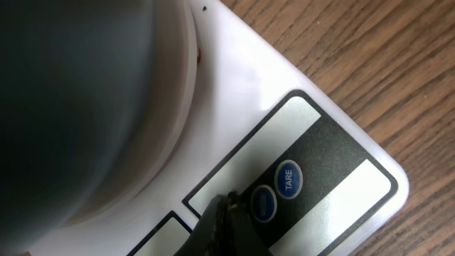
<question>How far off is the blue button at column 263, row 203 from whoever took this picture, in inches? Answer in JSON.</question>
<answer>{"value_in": 3.7}</answer>
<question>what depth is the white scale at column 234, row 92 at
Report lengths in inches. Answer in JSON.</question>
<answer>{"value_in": 3.8}</answer>
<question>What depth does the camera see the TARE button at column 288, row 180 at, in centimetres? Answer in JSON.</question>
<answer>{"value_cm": 9.2}</answer>
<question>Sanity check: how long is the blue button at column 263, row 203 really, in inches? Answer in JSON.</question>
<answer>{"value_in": 0.6}</answer>
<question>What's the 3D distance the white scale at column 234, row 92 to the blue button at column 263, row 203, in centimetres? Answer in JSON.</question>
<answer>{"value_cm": 4.7}</answer>
